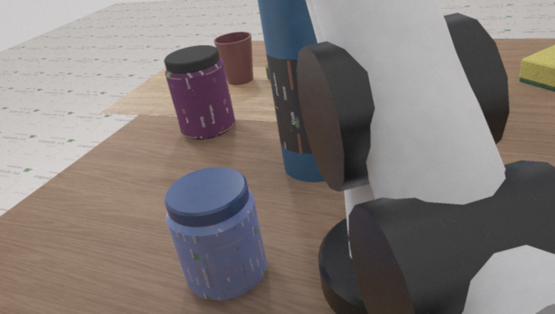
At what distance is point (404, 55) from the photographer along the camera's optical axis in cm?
28.3

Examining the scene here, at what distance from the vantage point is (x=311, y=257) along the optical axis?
0.472 meters

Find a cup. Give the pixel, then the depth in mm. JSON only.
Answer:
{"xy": [236, 56], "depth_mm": 854}

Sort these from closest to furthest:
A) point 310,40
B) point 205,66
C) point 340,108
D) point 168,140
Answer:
point 340,108 → point 310,40 → point 205,66 → point 168,140

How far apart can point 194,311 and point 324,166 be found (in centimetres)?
18.9

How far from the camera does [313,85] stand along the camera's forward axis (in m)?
0.327

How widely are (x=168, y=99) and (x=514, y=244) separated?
2.383 ft

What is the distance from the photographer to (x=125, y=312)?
445 millimetres

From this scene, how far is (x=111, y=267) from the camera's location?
1.644 feet

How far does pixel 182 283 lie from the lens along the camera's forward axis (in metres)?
0.466

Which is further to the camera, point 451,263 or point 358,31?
point 358,31

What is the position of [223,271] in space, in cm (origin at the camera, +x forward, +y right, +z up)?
(41.6, -4.6, -9.9)

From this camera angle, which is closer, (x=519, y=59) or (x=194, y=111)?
(x=194, y=111)

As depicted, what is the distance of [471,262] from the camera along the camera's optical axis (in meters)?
0.239

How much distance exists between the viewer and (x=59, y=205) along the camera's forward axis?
620 millimetres

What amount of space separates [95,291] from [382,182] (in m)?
0.325

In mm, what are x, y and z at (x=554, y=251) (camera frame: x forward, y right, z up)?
(243, 139, -47)

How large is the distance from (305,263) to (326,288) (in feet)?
0.204

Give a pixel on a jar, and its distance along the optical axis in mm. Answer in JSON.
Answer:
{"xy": [199, 91], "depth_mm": 676}
